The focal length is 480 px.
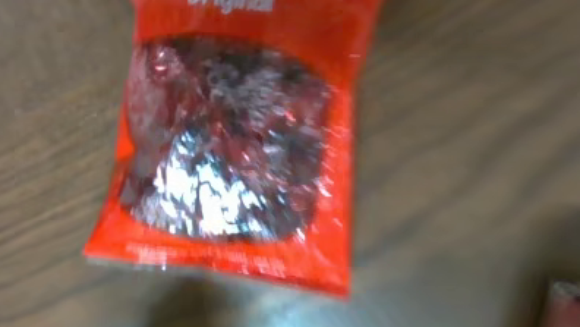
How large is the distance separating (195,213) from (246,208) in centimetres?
2.0

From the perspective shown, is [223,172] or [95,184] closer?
[223,172]

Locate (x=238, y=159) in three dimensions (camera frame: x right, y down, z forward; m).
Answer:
(-0.019, -0.001, 0.178)

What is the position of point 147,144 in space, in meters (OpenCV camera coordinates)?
(-0.054, -0.007, 0.182)

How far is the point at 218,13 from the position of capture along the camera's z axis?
0.173m

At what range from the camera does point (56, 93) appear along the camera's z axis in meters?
0.216

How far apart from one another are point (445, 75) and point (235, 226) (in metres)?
0.108

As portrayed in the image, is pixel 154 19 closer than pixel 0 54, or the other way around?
pixel 154 19

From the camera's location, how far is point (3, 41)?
0.707 feet

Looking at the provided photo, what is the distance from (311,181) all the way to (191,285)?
0.081m

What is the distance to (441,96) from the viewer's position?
203mm

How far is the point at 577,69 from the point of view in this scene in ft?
0.651

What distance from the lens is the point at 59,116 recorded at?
216 mm

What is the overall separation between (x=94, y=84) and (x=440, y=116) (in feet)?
0.498

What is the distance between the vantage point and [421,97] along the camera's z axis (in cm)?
20.4

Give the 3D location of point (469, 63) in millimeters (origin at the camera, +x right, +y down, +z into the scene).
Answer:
(75, -41, 201)

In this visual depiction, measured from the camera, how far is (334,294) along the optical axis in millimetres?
199

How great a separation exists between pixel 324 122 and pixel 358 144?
3.1 centimetres

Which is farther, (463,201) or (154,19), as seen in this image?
(463,201)

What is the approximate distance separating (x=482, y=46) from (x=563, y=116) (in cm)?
4.5

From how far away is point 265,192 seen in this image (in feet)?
0.595
